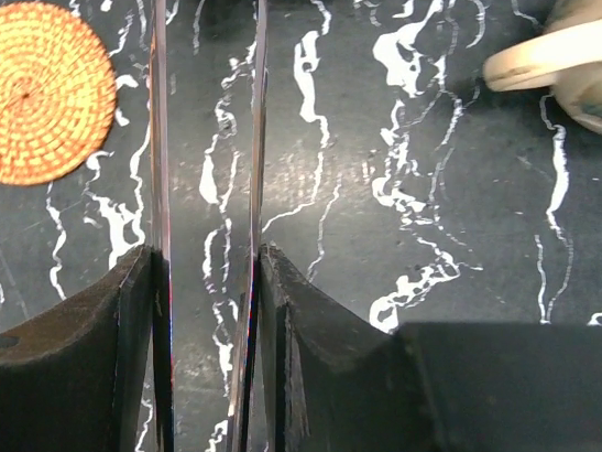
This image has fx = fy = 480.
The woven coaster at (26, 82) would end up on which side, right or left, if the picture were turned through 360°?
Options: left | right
left

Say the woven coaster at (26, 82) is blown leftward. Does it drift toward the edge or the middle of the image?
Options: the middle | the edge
the edge

